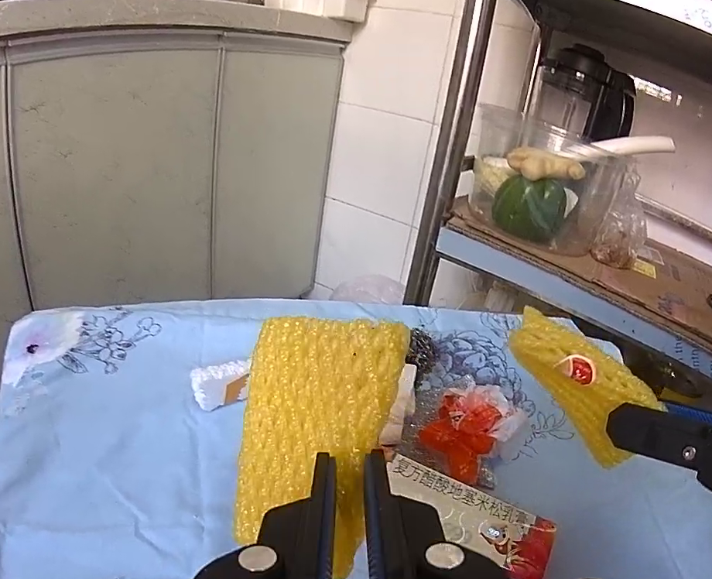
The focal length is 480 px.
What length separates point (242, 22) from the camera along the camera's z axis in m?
0.764

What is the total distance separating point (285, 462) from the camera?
138 mm

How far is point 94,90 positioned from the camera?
59.8 centimetres

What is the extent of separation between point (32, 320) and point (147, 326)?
11.0 cm

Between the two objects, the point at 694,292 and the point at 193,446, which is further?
the point at 694,292

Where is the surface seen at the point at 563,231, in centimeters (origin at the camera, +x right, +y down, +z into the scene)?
(27.5, -8.3, 59.1)

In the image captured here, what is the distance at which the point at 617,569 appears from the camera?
227 millimetres

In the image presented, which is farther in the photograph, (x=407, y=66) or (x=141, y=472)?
(x=407, y=66)

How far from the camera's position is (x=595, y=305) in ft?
1.765

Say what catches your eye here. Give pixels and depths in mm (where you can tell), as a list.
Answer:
- counter [46, 15]: 465 mm
- table [107, 480]: 236 mm
- shelves [703, 15]
- yellow nets [309, 410]

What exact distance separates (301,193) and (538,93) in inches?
23.89

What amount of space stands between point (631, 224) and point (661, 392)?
0.321 m

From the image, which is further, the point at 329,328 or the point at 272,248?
the point at 272,248

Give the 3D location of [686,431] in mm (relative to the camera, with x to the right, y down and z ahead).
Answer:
(116, 46, 132)

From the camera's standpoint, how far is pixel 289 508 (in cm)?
9.4

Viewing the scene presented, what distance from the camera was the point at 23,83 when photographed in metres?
0.494

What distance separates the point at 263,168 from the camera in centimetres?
99.8

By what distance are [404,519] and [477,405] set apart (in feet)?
0.672
